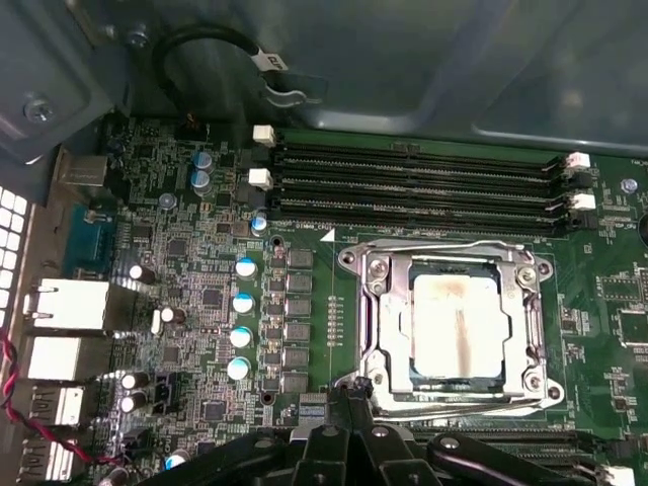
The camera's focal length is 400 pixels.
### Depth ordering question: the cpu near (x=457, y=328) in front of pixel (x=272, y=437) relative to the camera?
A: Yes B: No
B: No

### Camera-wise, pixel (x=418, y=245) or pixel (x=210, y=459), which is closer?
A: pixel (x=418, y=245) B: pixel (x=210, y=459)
B: pixel (x=210, y=459)

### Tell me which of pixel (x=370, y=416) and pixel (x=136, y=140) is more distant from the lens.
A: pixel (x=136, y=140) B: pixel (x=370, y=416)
A: pixel (x=136, y=140)

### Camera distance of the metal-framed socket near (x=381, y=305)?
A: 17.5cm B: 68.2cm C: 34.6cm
A: 17.5cm

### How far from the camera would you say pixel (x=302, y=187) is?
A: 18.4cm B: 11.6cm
A: 18.4cm

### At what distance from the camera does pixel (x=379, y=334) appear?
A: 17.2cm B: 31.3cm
A: 17.2cm

